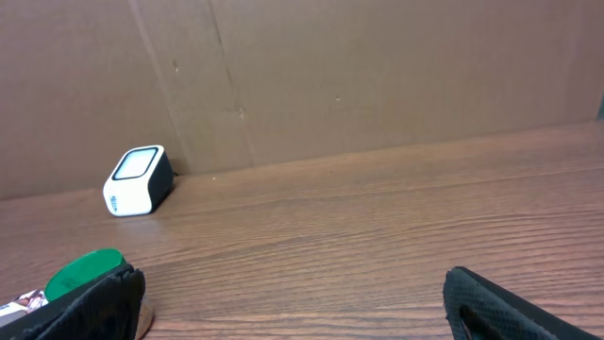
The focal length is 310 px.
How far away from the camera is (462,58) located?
535 millimetres

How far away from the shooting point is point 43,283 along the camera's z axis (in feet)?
1.38

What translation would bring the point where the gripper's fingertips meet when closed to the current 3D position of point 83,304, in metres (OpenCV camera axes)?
(-0.050, -0.003, -0.025)

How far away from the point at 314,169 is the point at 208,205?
207 mm

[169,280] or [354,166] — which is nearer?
[169,280]

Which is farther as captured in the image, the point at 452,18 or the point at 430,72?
the point at 430,72

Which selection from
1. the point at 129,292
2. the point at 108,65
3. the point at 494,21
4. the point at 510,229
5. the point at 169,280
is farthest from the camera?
the point at 108,65

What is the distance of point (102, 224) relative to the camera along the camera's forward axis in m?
0.55

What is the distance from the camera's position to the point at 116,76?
0.60m

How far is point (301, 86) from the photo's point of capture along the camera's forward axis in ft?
1.90

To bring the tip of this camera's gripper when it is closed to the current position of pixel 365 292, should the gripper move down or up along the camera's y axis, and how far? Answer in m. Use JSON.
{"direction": "down", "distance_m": 0.091}

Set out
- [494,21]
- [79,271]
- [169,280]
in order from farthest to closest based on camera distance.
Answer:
1. [494,21]
2. [169,280]
3. [79,271]

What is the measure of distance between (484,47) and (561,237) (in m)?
0.35

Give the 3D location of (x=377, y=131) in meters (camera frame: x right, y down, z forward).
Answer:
(0.156, -0.073, 0.609)

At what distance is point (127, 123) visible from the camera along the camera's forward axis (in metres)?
0.65

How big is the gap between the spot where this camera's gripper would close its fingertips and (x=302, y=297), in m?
0.25

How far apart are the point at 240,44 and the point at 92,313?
0.55 metres

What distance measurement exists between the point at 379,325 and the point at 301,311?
76 millimetres

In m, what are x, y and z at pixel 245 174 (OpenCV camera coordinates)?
(-0.109, 0.011, 0.627)

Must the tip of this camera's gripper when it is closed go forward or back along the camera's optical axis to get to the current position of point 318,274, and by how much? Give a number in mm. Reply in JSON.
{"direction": "forward", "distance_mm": 250}

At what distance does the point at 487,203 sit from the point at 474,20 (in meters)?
0.32

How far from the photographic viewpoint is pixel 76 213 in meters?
0.61

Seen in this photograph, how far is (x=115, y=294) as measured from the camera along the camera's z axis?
0.269ft

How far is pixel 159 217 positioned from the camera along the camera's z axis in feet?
1.75

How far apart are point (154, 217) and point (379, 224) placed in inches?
15.12

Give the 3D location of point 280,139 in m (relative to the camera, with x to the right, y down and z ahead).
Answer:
(-0.038, -0.061, 0.633)

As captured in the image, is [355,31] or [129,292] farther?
[355,31]
